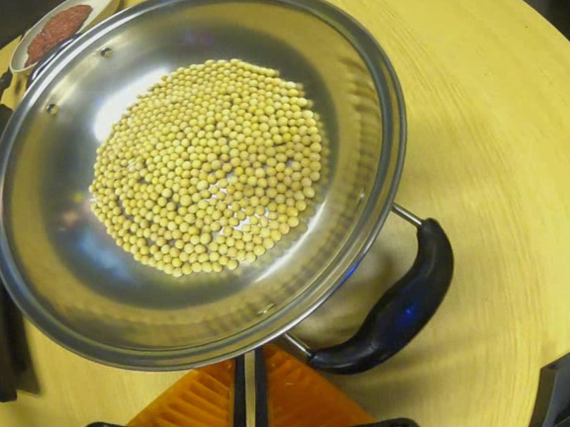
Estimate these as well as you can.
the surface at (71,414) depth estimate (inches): 7
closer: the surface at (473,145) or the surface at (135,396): surface at (135,396)
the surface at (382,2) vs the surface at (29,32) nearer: surface at (382,2)
